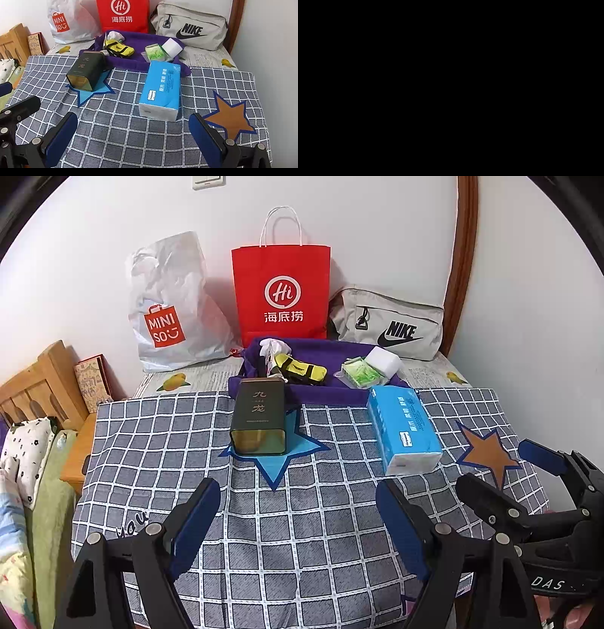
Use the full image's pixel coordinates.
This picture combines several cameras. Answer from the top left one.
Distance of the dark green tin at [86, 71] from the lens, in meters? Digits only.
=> 0.346
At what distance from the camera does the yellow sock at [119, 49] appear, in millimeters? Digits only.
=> 469
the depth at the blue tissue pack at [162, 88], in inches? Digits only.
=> 11.6
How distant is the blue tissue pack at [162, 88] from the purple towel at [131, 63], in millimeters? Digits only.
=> 157
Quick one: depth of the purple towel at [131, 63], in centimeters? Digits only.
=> 41.3
